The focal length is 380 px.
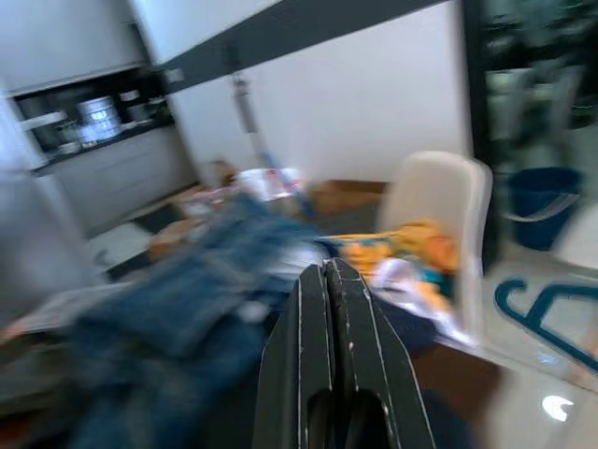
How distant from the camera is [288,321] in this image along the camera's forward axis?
0.259 feet

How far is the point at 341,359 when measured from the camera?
7.2cm

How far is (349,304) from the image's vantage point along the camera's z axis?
82 millimetres

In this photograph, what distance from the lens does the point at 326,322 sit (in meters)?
0.08

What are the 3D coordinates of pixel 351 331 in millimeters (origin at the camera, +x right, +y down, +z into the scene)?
(10, 22, 75)

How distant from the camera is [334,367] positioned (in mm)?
72

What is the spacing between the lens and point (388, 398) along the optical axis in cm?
6.5

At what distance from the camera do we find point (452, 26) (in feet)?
3.09

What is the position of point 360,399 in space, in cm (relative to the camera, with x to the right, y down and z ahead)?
(1.0, 3.1, 6.6)

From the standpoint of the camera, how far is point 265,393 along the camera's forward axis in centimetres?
6.9

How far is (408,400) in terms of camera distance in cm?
6.5

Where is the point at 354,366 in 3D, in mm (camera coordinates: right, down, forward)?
(10, 26, 69)
